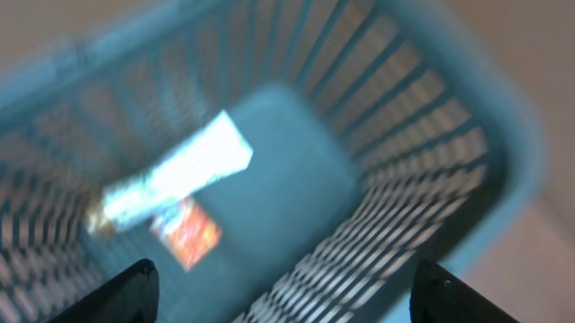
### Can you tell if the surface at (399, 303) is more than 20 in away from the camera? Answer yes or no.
No

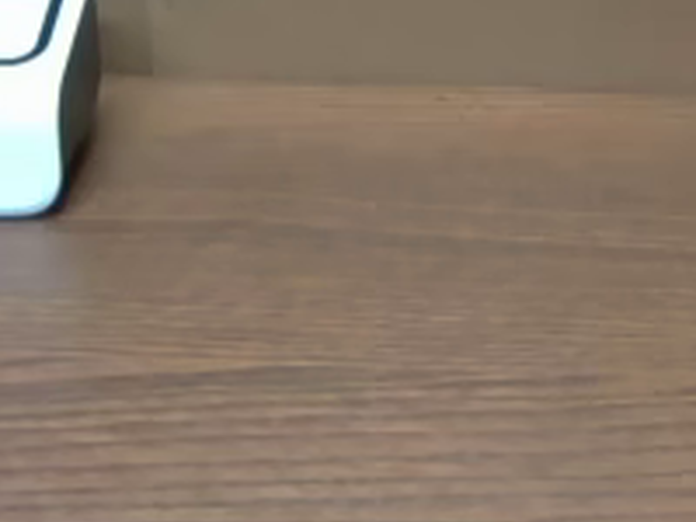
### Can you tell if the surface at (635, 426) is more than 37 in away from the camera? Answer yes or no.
No

